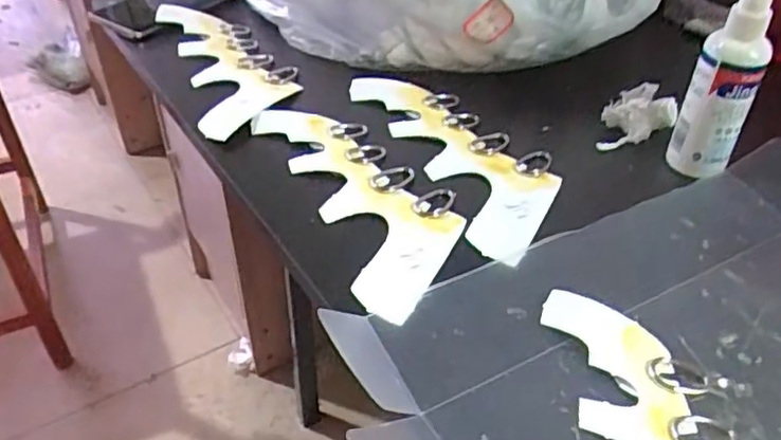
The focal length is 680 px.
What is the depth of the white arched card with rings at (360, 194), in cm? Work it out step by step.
Opposite edges: (254, 117), (432, 282)
Real size ≈ 15.8 cm
Size in pixels = √((432 - 254)² + (282 - 117)²) = 243 px
Depth = focal length × real size / size in pixels = 680 × 15.8 / 243 = 44.2 cm
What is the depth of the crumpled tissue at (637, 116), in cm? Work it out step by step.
Opposite edges: (595, 143), (678, 112)
Real size ≈ 6.3 cm
Size in pixels = √((678 - 595)² + (143 - 112)²) = 89 px
Depth = focal length × real size / size in pixels = 680 × 6.3 / 89 = 48.1 cm
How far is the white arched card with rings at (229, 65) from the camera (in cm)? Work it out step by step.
Opposite edges: (170, 4), (224, 142)
Real size ≈ 12.5 cm
Size in pixels = √((224 - 170)² + (142 - 4)²) = 148 px
Depth = focal length × real size / size in pixels = 680 × 12.5 / 148 = 57.4 cm
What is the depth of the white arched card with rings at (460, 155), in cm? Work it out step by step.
Opposite edges: (349, 89), (548, 212)
Real size ≈ 16.2 cm
Size in pixels = √((548 - 349)² + (212 - 89)²) = 234 px
Depth = focal length × real size / size in pixels = 680 × 16.2 / 234 = 47.1 cm
